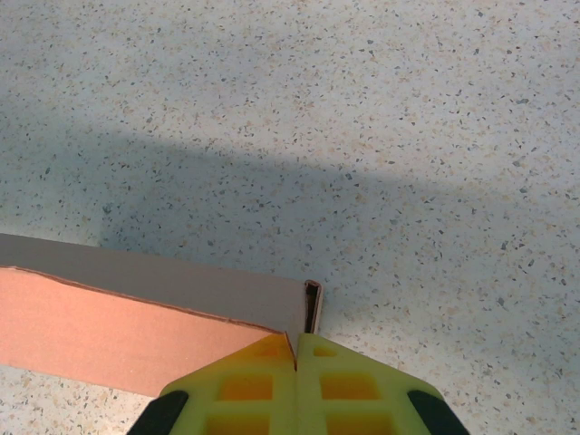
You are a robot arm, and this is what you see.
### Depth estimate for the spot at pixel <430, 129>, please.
approx. 9.0 inches

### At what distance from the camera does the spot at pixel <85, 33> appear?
approx. 11.8 inches

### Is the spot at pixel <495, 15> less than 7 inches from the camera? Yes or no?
no

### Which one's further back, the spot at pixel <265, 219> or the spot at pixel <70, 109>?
the spot at pixel <70, 109>

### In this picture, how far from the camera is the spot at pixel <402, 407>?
approx. 2.3 inches

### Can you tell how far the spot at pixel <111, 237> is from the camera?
approx. 9.4 inches

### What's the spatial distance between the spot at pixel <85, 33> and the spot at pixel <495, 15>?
approx. 12.7 inches

